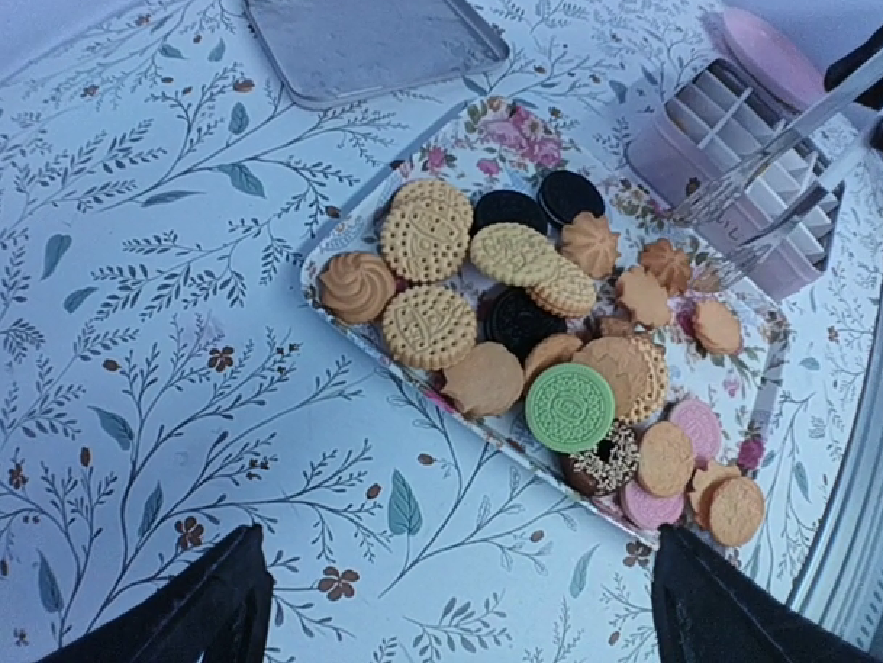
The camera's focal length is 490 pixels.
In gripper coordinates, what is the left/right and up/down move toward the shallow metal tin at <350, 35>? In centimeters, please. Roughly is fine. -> 9 left and 13 up
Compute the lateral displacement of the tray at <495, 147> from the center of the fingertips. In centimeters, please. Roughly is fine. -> 2 right
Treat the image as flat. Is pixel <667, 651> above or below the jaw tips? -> below
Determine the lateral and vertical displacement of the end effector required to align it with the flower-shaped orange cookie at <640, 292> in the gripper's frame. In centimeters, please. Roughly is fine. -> 11 right and 3 down
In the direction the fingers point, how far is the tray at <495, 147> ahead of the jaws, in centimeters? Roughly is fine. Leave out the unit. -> 29
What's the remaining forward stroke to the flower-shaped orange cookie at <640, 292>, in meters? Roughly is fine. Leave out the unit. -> 0.21
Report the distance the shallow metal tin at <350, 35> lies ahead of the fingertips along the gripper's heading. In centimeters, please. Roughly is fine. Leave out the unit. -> 35
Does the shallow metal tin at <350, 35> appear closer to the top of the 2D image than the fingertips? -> yes
